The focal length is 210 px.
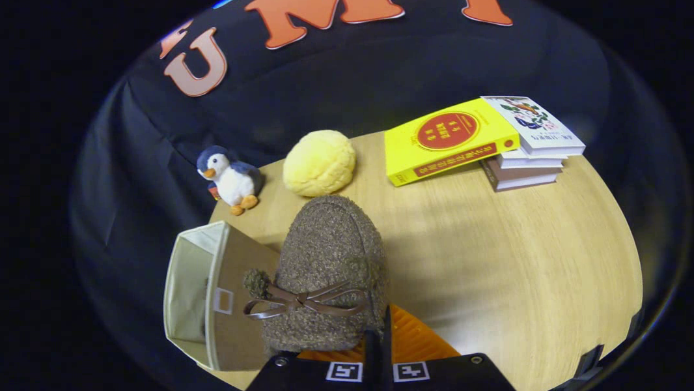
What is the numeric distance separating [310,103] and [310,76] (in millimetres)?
101

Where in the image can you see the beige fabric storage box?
[201,296]

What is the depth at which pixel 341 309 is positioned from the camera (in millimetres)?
95

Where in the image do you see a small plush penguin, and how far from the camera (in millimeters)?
(230, 175), 521 millimeters

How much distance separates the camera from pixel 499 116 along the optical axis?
0.321 m

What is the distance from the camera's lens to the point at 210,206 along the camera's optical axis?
914 mm

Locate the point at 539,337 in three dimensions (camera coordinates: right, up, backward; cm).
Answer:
(26.7, -22.7, -13.7)

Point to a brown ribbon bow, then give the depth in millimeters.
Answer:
(302, 300), 103 millimeters

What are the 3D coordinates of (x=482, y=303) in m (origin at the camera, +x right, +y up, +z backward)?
(0.190, -0.175, -0.224)

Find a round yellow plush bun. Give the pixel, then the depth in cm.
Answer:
[319,162], 41.5 cm

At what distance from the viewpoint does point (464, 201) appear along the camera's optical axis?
34.7 centimetres

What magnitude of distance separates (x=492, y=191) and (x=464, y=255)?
157 mm

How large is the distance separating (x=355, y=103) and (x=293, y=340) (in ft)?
2.039

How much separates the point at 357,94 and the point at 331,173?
0.998ft

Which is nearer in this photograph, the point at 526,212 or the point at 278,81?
the point at 526,212

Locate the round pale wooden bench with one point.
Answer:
(510, 257)

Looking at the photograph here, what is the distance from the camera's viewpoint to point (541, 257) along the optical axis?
0.716 feet

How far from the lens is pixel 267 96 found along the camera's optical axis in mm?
570

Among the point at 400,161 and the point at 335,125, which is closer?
the point at 400,161

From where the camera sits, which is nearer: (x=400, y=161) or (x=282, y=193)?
(x=400, y=161)

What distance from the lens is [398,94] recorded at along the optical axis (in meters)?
0.519

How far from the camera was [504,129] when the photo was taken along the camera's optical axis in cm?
29.7
